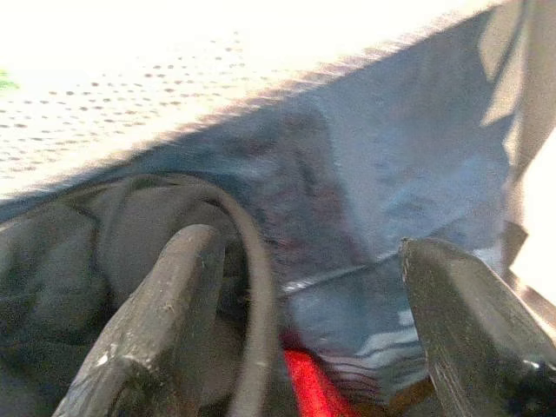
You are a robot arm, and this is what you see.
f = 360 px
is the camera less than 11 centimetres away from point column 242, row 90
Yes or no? No.
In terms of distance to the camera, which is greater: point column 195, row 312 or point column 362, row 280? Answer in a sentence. The farther one is point column 362, row 280.
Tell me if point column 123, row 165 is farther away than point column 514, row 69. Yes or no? No.
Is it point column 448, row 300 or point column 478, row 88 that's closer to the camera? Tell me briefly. Point column 448, row 300, by the look of it.
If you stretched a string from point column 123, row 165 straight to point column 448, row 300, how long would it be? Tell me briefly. Close to 23.1 centimetres.
